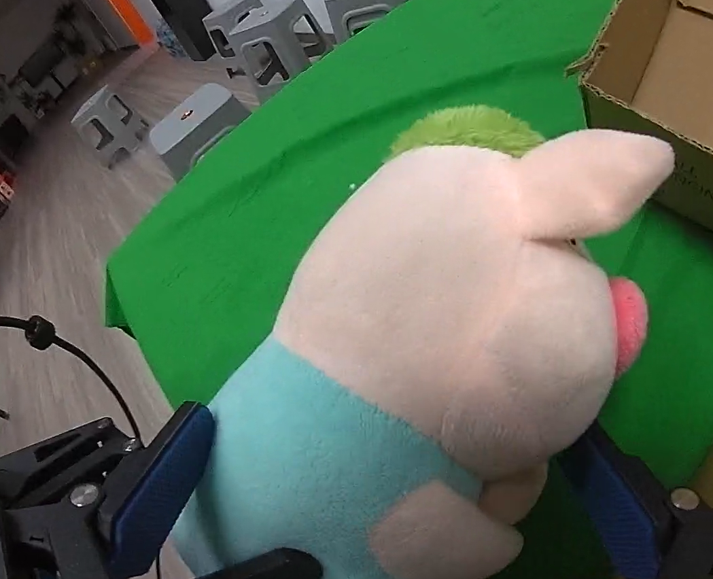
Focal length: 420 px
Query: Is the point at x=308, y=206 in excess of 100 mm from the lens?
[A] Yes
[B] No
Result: [A] Yes
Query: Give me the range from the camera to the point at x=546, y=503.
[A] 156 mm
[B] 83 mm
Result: [A] 156 mm
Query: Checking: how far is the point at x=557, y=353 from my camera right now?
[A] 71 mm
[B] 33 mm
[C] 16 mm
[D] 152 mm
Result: [A] 71 mm
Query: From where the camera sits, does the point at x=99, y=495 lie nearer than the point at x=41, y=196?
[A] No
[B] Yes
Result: [B] Yes
